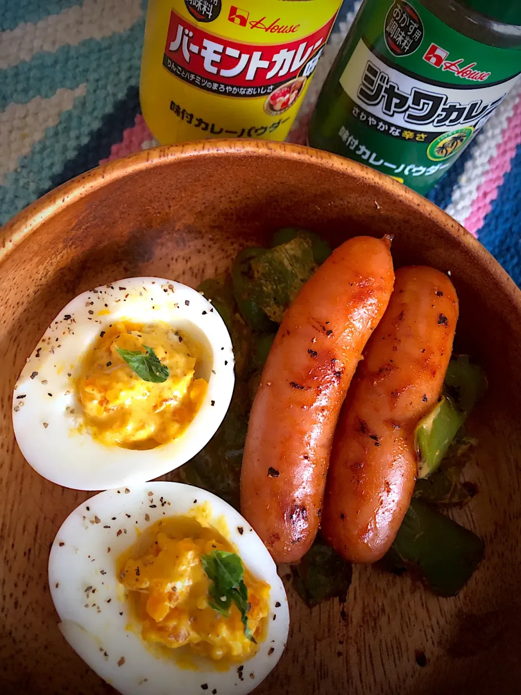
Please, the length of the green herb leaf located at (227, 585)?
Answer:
2 cm.
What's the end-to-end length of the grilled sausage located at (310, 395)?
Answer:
8 cm.
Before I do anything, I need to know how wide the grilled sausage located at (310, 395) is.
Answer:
2 cm.
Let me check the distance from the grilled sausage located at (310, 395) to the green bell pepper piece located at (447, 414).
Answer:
4 cm.
